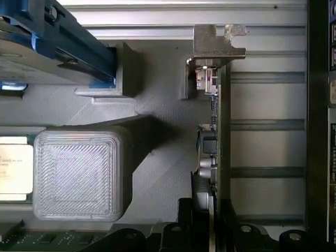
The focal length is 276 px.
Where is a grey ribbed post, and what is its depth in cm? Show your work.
Pixel: (80, 172)
Endpoints: (83, 221), (85, 127)
Span in the image = √((85 − 83)² + (221 − 127)²) = 94 px
Physical span ≈ 2.8 cm
Distance from the camera = focal length × physical span ÷ span in the image = 276 × 2.8 ÷ 94 = 8.2 cm
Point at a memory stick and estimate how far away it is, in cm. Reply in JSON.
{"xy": [31, 237], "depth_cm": 21.0}
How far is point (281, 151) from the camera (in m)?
0.228
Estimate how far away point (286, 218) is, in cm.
22.6
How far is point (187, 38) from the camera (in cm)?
23.1
